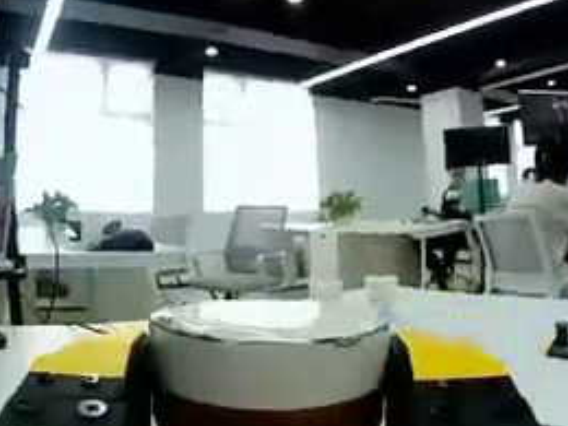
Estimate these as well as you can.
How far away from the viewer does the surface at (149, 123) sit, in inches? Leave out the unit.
188.4
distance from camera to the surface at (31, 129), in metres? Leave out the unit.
4.080
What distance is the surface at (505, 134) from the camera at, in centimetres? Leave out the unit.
367.0
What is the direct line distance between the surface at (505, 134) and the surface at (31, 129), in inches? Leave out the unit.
176.8
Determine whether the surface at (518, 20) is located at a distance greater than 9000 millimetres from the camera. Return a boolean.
false
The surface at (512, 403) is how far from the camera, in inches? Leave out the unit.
3.1
